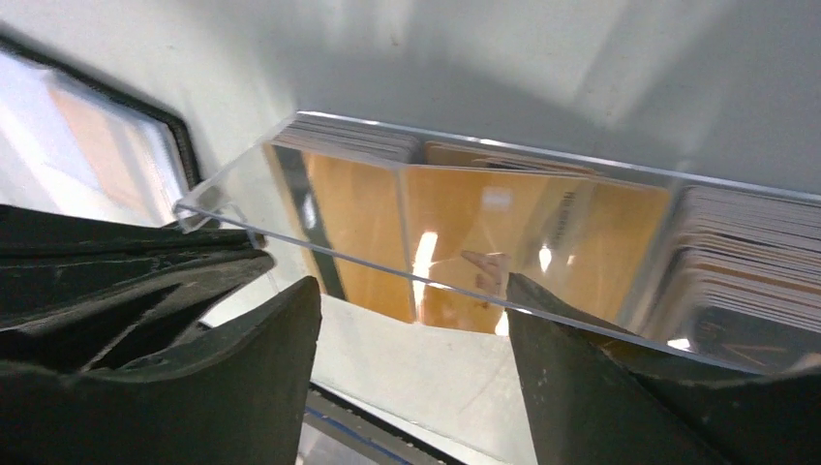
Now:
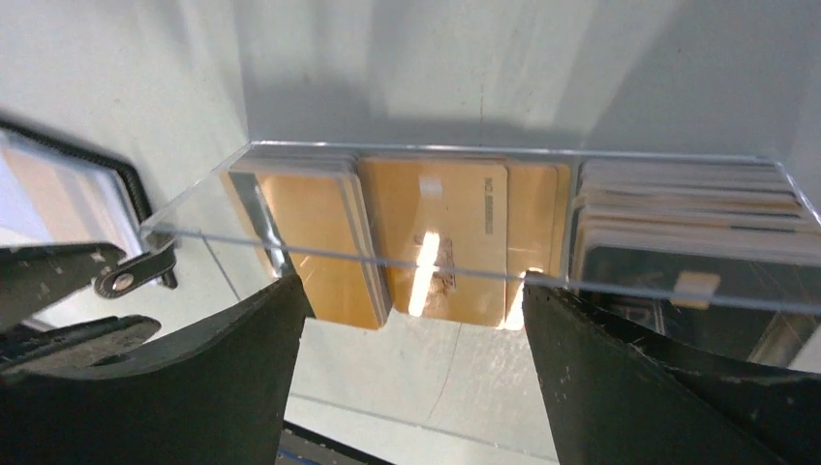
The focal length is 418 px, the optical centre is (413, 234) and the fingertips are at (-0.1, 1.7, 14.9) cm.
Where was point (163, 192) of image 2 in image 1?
[211, 149]
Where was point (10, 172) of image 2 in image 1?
[59, 115]
